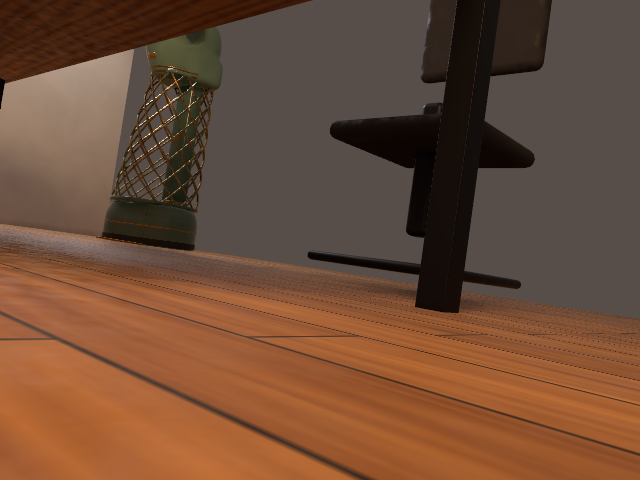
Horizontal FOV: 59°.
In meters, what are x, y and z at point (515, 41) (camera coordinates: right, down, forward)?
(0.652, -0.662, 1.870)

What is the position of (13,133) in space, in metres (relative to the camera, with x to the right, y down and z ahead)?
(-2.104, -0.731, 3.849)

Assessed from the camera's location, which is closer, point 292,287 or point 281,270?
point 292,287

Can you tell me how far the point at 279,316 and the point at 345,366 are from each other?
0.224 metres

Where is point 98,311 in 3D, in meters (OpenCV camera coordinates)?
(-0.160, 0.052, 0.405)

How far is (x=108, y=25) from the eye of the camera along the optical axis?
5.994ft

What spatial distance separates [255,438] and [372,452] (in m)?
0.038

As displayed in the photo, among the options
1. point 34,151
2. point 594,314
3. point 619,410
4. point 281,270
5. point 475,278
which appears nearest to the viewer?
point 619,410

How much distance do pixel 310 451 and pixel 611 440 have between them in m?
0.148

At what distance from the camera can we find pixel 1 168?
12.503 feet

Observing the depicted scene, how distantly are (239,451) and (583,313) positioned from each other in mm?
2483

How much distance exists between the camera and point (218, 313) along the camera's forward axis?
0.498m

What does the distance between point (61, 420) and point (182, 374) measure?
0.083 metres

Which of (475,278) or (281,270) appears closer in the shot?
(475,278)

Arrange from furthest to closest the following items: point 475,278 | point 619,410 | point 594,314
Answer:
point 594,314, point 475,278, point 619,410

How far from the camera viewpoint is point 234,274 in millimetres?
1301

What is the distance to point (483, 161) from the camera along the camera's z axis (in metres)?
1.797

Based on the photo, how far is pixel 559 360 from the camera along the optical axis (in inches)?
20.32

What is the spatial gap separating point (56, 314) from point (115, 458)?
0.813ft

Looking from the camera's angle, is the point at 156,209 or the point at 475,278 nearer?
the point at 475,278

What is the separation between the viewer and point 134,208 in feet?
7.684

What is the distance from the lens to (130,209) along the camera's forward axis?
234.3 centimetres

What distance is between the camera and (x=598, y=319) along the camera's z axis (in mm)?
1857
